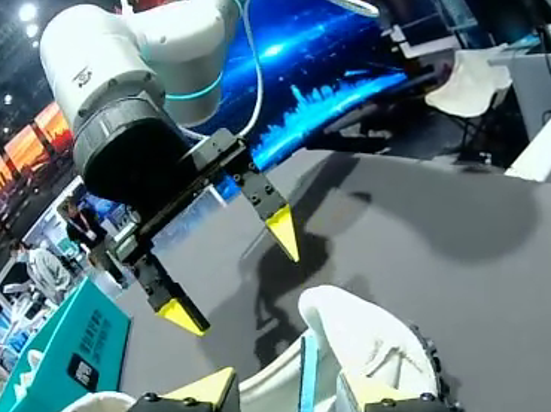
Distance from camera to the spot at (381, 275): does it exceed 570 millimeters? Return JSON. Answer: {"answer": false}
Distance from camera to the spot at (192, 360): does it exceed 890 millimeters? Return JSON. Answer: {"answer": false}
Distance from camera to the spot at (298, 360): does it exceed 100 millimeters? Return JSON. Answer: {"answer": true}
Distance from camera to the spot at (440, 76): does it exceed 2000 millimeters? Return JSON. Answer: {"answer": true}
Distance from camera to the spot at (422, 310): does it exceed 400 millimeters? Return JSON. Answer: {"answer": false}
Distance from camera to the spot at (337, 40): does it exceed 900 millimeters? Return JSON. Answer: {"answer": true}
